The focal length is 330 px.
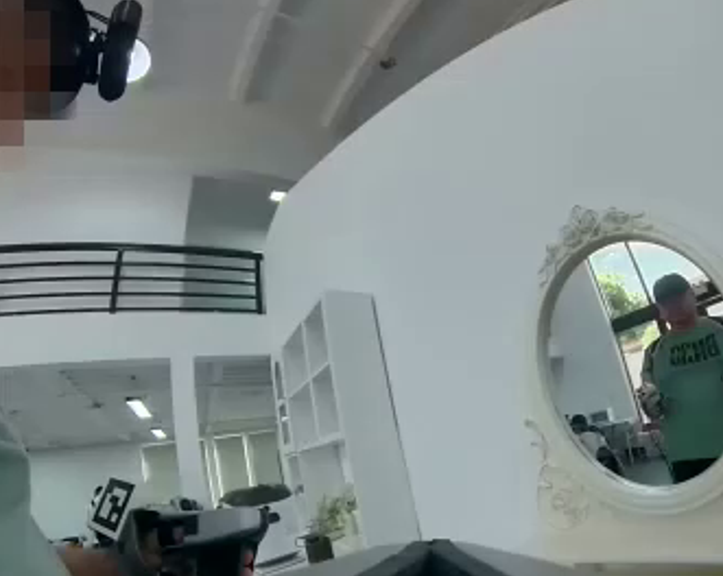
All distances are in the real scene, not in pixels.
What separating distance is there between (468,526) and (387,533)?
357 mm

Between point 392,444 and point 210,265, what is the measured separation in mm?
3564

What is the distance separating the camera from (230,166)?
15.885 ft

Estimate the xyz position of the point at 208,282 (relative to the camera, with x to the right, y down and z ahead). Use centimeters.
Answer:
(-176.5, -11.3, 386.7)

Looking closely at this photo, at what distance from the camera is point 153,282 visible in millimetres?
3720

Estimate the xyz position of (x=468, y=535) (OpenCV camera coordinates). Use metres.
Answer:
(0.329, 0.806, 0.840)

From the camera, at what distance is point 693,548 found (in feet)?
0.929

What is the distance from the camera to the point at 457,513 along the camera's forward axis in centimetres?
90.0

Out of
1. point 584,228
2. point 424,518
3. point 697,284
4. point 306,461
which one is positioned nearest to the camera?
point 697,284

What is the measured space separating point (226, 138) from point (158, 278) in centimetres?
249.4

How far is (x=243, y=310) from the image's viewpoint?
11.910ft

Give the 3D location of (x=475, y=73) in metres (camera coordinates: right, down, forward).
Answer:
(0.376, -0.820, 1.142)

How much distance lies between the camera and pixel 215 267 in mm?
4015

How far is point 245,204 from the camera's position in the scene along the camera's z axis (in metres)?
4.940

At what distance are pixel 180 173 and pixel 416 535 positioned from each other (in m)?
5.306

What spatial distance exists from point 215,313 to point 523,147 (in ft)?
10.457

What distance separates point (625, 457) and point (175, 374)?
3329 millimetres

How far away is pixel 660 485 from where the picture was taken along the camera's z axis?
42.1 centimetres

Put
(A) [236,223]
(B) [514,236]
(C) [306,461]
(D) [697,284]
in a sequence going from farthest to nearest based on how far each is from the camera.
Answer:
1. (A) [236,223]
2. (C) [306,461]
3. (B) [514,236]
4. (D) [697,284]

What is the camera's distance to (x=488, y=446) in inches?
33.13

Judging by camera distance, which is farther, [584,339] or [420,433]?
[420,433]

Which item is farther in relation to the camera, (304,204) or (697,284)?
(304,204)

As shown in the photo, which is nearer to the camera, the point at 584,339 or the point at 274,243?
the point at 584,339
